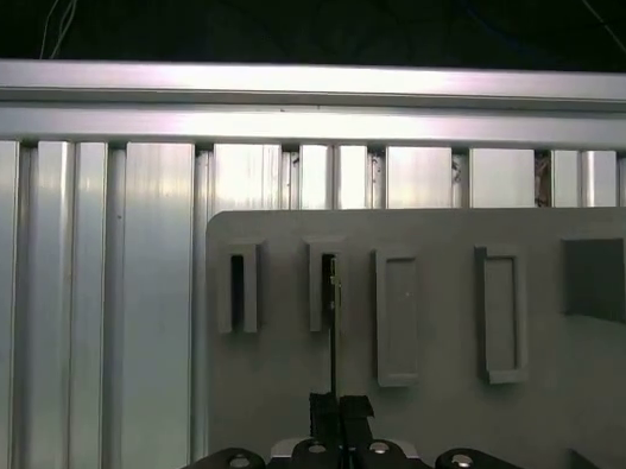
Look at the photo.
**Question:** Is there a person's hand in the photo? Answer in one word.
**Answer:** No

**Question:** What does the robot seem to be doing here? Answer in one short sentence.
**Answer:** It seems to be putting a thin part into, or taking it out of, a slot in a grey panel.

**Question:** I'd like the distance from the camera to the spot at (234, 279). In cm, please.
**Answer:** 19 cm.

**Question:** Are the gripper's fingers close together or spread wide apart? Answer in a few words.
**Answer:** Close together

**Question:** Checking: how far is the spot at (213, 458) from my camera right now (cm)?
**Answer:** 10 cm.

**Question:** Work out whether the spot at (556, 54) or the grey block seen at (317, 285) is the more distant one.
**Answer:** The spot at (556, 54).

**Question:** Could you work out the distance between the spot at (309, 261) and the spot at (556, 54) (cm)?
**Answer:** 112 cm.

